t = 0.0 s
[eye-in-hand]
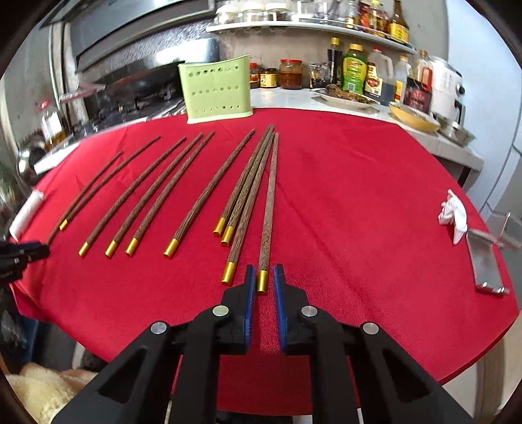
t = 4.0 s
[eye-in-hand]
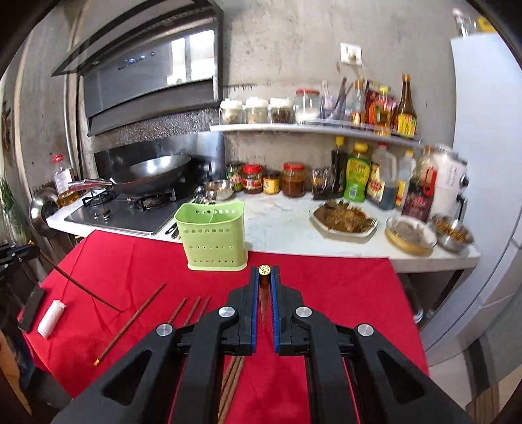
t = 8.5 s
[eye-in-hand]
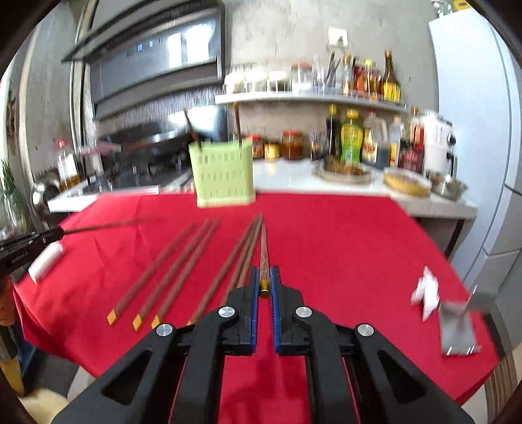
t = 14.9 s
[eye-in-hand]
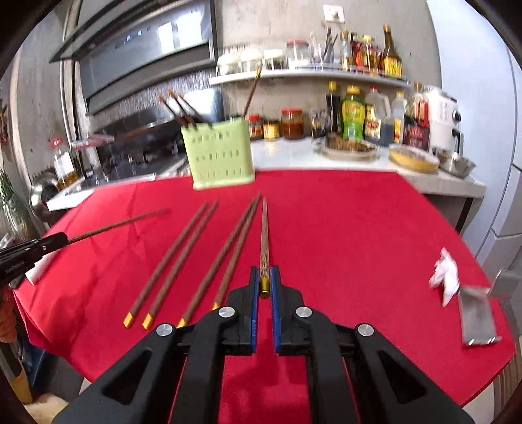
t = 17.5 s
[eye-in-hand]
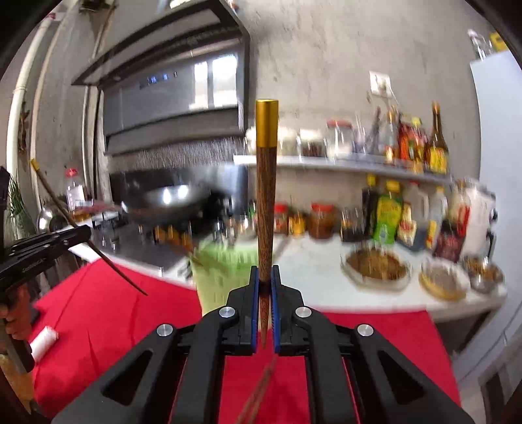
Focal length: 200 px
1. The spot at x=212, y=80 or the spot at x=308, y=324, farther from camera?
the spot at x=212, y=80
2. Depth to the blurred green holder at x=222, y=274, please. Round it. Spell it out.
twelve inches
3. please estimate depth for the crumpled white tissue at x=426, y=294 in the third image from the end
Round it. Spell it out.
seven inches
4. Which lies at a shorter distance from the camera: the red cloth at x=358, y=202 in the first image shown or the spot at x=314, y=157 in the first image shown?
the red cloth at x=358, y=202 in the first image shown
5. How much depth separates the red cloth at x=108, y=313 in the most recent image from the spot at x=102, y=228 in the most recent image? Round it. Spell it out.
eighteen inches
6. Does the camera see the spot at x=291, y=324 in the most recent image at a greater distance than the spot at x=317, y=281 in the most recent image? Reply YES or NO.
NO
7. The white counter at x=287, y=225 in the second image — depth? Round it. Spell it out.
twenty-five inches
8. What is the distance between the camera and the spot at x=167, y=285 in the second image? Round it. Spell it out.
sixteen inches
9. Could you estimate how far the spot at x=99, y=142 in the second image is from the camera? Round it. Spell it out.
thirty-four inches
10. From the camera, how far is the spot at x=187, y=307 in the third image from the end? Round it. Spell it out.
eight inches
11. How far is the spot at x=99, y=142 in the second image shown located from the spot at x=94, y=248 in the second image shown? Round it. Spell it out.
thirty-three inches
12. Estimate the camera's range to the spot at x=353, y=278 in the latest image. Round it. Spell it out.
twenty inches
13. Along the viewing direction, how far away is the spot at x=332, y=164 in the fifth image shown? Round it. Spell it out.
twenty-three inches
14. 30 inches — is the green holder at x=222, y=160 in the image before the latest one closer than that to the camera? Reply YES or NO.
YES
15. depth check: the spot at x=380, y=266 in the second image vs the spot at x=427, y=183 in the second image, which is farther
the spot at x=427, y=183 in the second image
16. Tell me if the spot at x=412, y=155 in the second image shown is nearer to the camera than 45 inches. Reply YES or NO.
YES
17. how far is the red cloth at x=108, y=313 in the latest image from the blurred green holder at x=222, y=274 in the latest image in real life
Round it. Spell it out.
thirteen inches
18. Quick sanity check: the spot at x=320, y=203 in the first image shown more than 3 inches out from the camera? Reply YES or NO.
YES
